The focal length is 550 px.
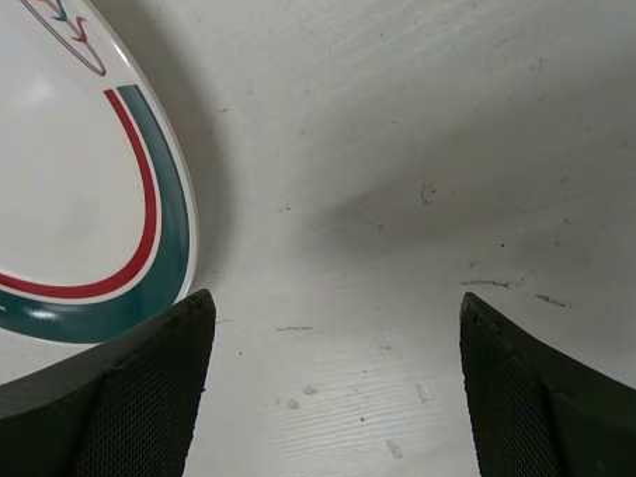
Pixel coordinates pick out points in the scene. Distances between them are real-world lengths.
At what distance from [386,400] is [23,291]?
0.530ft

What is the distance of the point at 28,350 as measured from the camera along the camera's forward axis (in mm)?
288

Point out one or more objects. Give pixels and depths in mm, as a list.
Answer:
- green plate (23, 180): 209 mm

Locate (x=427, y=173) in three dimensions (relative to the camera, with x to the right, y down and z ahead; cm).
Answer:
(3.3, -1.9, 16.1)

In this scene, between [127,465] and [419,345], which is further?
[419,345]

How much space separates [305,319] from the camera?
0.216m

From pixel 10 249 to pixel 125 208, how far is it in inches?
2.74

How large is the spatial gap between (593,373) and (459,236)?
86mm

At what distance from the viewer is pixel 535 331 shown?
187mm

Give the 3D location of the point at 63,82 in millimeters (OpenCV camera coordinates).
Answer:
(-79, -49, 177)

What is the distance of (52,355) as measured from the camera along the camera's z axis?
28.5 cm

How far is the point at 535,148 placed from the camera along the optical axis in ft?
0.481

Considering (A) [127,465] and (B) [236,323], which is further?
(B) [236,323]

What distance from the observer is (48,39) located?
0.552ft

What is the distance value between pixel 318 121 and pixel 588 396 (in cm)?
10.9

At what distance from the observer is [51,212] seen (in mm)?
215

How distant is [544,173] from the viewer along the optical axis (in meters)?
0.150

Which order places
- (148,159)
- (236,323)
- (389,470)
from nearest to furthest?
(148,159), (236,323), (389,470)
